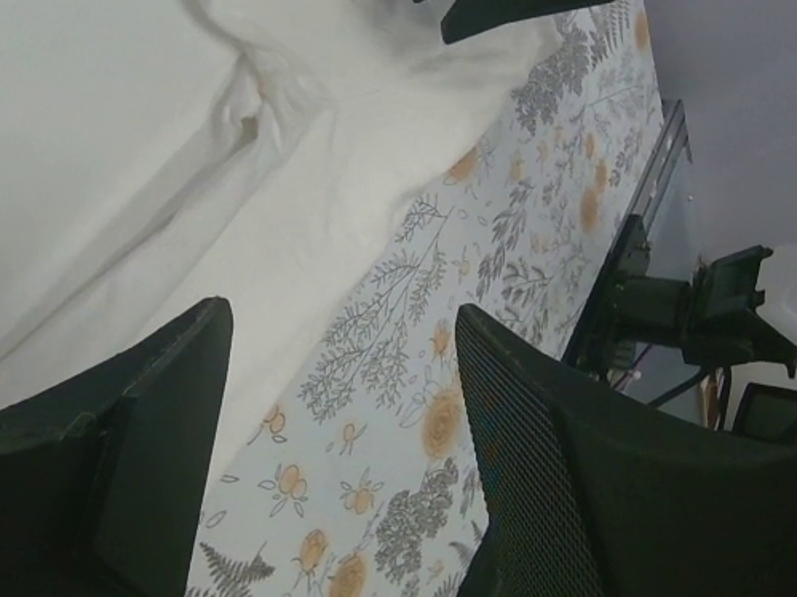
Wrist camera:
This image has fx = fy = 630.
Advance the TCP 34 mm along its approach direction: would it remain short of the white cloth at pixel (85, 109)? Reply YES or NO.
YES
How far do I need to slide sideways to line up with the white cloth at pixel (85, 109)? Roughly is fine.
left: 84 mm
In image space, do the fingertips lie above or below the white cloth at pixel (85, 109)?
below
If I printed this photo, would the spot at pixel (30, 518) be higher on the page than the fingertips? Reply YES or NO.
NO
